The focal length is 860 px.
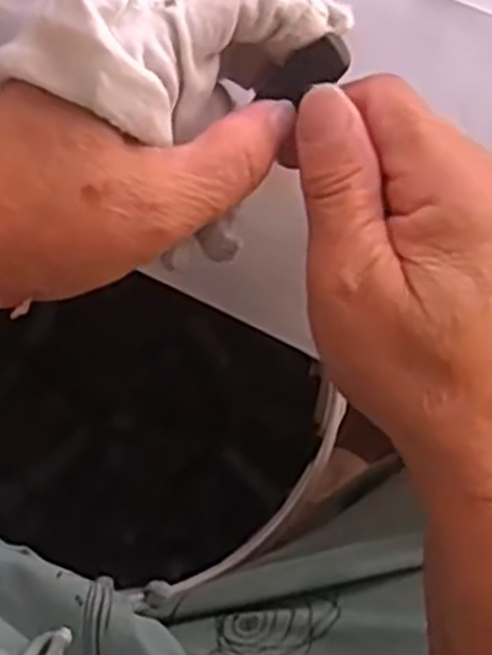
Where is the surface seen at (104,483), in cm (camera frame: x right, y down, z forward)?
(-8.2, 8.9, 50.4)

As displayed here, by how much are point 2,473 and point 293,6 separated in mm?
351

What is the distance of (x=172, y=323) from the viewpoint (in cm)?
51.6

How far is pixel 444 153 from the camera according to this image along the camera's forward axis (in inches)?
9.07

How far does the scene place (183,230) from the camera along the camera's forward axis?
0.228 m

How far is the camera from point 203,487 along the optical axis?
51.7cm

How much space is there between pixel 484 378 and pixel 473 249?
3.5cm

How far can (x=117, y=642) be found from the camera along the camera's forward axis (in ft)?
1.095

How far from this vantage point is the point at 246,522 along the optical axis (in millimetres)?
518

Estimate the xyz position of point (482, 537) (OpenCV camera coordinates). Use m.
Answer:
(0.065, 0.057, 0.252)

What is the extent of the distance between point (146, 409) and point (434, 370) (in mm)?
302

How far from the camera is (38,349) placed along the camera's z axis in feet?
1.604

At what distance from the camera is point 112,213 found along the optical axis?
0.217 m

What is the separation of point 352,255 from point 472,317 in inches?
1.36

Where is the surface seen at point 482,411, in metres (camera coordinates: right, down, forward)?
(0.063, 0.022, 0.240)

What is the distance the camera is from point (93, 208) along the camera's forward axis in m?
0.215

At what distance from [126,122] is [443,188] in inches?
3.32
